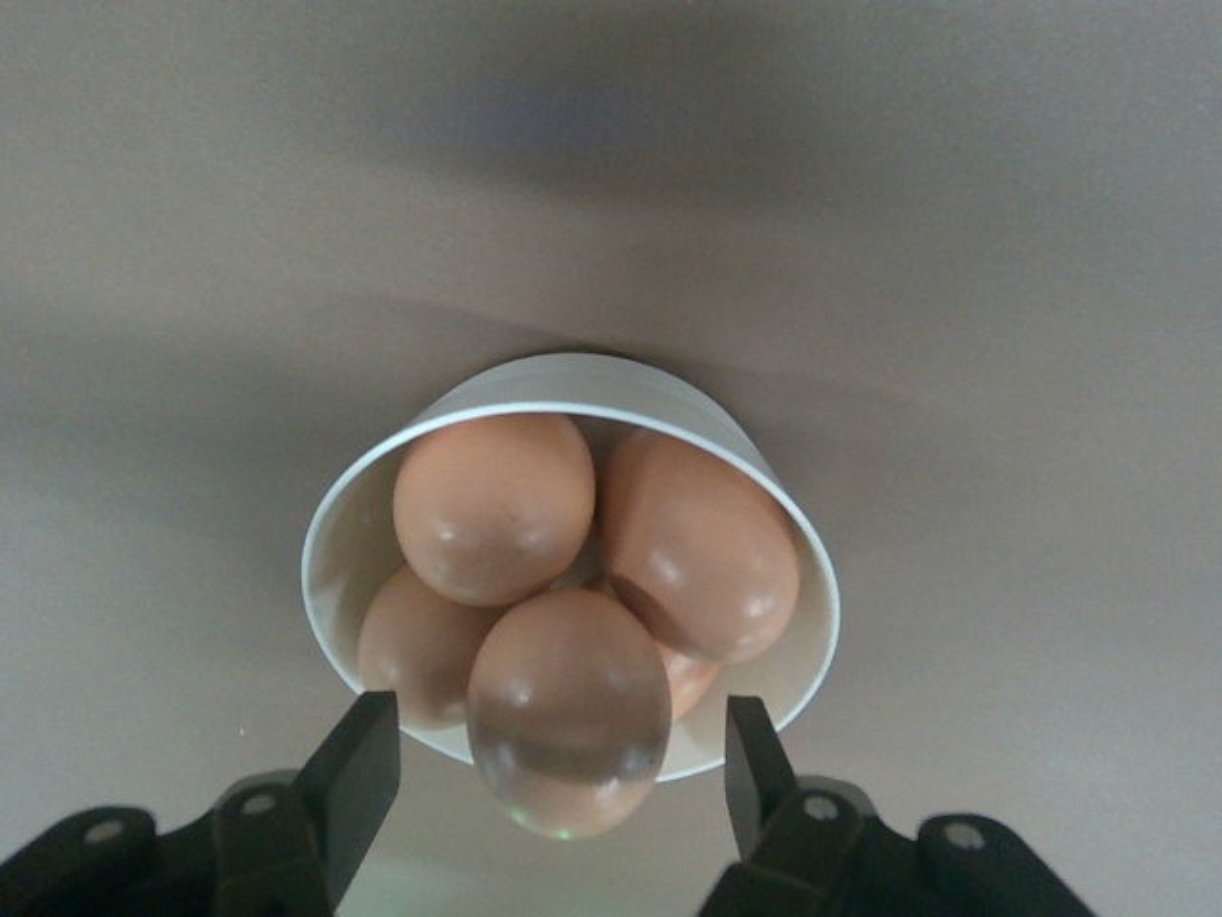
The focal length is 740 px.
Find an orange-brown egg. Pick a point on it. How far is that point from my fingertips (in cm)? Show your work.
Where the fingertips would meet: pixel (567, 730), depth ≈ 16.4 cm
Orange-brown egg: pixel (697, 543), depth ≈ 15.0 cm
Forward = object depth − fingertip depth = 15.0 − 16.4 = -1.4 cm
Right of the fingertips ≈ 2.7 cm
Down from the fingertips ≈ -4.3 cm
Distance = √(forward² + right² + down²) = √((-1.4)² + 2.7² + (-4.3)²) = 5.3 cm
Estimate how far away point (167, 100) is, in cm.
15.0
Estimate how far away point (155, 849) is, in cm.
10.7
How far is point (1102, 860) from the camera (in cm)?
29.0
